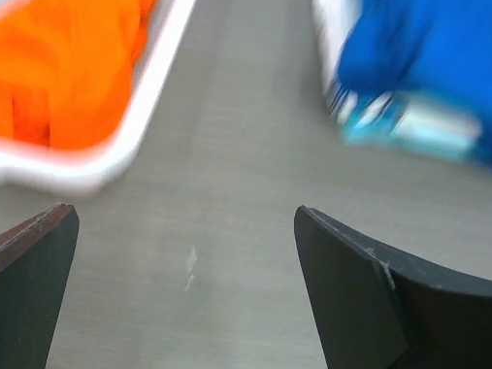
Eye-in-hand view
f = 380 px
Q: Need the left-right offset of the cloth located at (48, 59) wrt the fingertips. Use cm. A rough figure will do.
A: Left: 11 centimeters
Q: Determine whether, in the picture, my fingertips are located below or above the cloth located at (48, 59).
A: Below
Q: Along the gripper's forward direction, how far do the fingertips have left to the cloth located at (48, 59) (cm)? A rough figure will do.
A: 17 centimeters
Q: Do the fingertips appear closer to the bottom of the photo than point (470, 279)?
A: No
